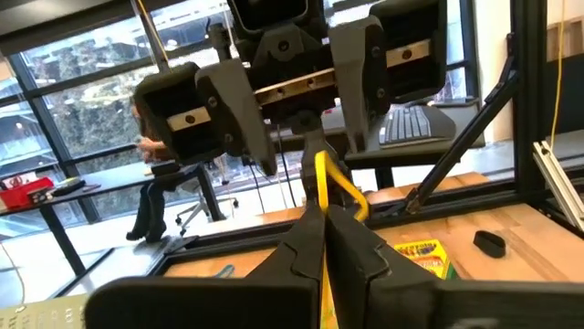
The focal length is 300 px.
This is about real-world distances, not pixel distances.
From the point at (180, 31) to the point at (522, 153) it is 327 cm.
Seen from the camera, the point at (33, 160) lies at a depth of 342 cm.
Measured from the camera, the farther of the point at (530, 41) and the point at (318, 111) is the point at (530, 41).
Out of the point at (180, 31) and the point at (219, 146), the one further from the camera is the point at (180, 31).
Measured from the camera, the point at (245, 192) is 297 cm away.
